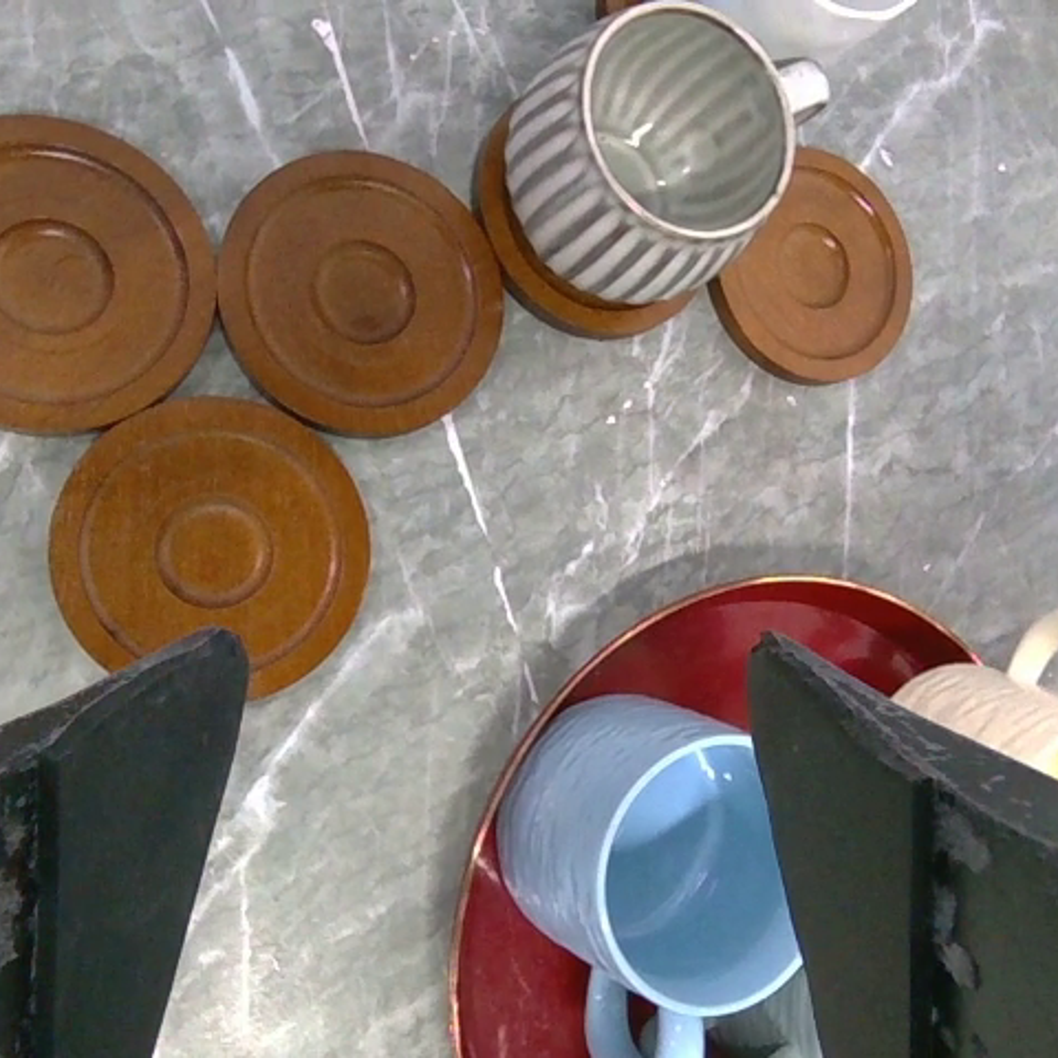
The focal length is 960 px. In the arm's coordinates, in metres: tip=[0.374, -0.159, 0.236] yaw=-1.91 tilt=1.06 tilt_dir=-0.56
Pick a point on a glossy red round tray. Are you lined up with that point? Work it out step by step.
Glossy red round tray: pixel (677, 655)
Where the gripper would land, going straight down: (301, 650)
Gap right in the image ≈ 0.157 m
Gap up in the image ≈ -0.001 m
Image right, in the arm's axes = (cos(yaw), sin(yaw)) = (cos(-1.91), sin(-1.91)) = (-0.333, -0.943)
Image up, in the arm's axes = (-sin(yaw), cos(yaw)) = (0.943, -0.333)
Move = gap right × image right + gap up × image up = 0.157 × (-0.333, -0.943) + (-0.001) × (0.943, -0.333) = (-0.053, -0.148) m
Target = tip + move = (0.374, -0.159) + (-0.053, -0.148) = (0.321, -0.307) m
Length of the move = √((-0.053)² + (-0.148)²) = 0.157 m
Lined up (within 0.02 m)? 0.157 ≥ 0.02, so no
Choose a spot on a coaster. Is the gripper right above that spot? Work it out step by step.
Coaster: pixel (34, 232)
Where the gripper would land, going straight down: (301, 650)
Gap right in the image ≈ -0.097 m
Gap up in the image ≈ 0.140 m
Image right, in the arm's axes = (cos(yaw), sin(yaw)) = (cos(-1.91), sin(-1.91)) = (-0.333, -0.943)
Image up, in the arm's axes = (-sin(yaw), cos(yaw)) = (0.943, -0.333)
Move = gap right × image right + gap up × image up = -0.097 × (-0.333, -0.943) + 0.140 × (0.943, -0.333) = (0.164, 0.045) m
Target = tip + move = (0.374, -0.159) + (0.164, 0.045) = (0.538, -0.114) m
Length of the move = √(0.164² + 0.045²) = 0.170 m
Lined up (within 0.02 m)? 0.170 ≥ 0.02, so no
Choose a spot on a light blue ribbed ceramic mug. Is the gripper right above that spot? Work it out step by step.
Light blue ribbed ceramic mug: pixel (638, 858)
Where the gripper would land, going straight down: (301, 650)
Gap right in the image ≈ 0.133 m
Gap up in the image ≈ -0.080 m
Image right, in the arm's axes = (cos(yaw), sin(yaw)) = (cos(-1.91), sin(-1.91)) = (-0.333, -0.943)
Image up, in the arm's axes = (-sin(yaw), cos(yaw)) = (0.943, -0.333)
Move = gap right × image right + gap up × image up = 0.133 × (-0.333, -0.943) + (-0.080) × (0.943, -0.333) = (-0.120, -0.099) m
Target = tip + move = (0.374, -0.159) + (-0.120, -0.099) = (0.254, -0.258) m
Length of the move = √((-0.120)² + (-0.099)²) = 0.156 m
Lined up (within 0.02 m)? 0.156 ≥ 0.02, so no
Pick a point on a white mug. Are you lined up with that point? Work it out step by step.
White mug: pixel (651, 142)
Where the gripper would land, going straight down: (301, 650)
Gap right in the image ≈ 0.124 m
Gap up in the image ≈ 0.204 m
Image right, in the arm's axes = (cos(yaw), sin(yaw)) = (cos(-1.91), sin(-1.91)) = (-0.333, -0.943)
Image up, in the arm's axes = (-sin(yaw), cos(yaw)) = (0.943, -0.333)
Move = gap right × image right + gap up × image up = 0.124 × (-0.333, -0.943) + 0.204 × (0.943, -0.333) = (0.151, -0.185) m
Target = tip + move = (0.374, -0.159) + (0.151, -0.185) = (0.525, -0.344) m
Length of the move = √(0.151² + (-0.185)²) = 0.239 m
Lined up (within 0.02 m)? 0.239 ≥ 0.02, so no
